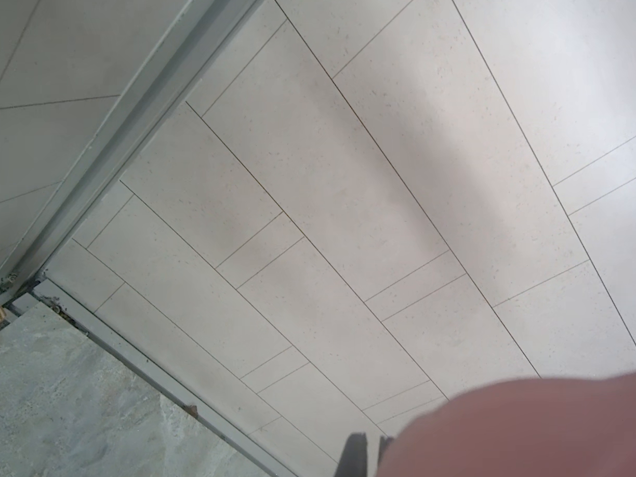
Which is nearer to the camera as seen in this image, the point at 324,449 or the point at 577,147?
the point at 577,147

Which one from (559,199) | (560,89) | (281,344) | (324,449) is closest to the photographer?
(560,89)

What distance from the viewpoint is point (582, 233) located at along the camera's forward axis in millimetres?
338

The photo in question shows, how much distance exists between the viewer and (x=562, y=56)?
279 millimetres

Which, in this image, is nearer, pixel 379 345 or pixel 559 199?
pixel 559 199

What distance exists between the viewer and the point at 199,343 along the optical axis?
1.807 ft

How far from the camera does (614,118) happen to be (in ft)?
0.940

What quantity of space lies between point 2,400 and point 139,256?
19.3cm

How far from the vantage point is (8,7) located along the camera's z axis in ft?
0.688

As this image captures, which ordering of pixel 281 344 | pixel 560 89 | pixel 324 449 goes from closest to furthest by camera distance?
pixel 560 89
pixel 281 344
pixel 324 449

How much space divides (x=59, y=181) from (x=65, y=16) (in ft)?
0.750

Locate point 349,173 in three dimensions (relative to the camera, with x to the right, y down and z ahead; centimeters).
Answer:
(3.7, -6.4, 37.6)

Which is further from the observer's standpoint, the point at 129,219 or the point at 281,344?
the point at 281,344

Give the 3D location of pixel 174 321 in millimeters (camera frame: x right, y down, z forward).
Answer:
(-201, 114, 539)

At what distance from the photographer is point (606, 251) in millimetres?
340

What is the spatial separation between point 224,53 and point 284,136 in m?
0.087

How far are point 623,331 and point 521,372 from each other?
0.438 feet

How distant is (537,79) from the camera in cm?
29.1

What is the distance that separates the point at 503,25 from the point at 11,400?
0.618 m

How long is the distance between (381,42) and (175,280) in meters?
0.379

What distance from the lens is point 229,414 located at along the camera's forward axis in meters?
0.609

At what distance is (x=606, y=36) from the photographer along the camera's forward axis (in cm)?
26.4

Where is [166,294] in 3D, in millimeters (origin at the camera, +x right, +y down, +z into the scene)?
(-204, 74, 518)
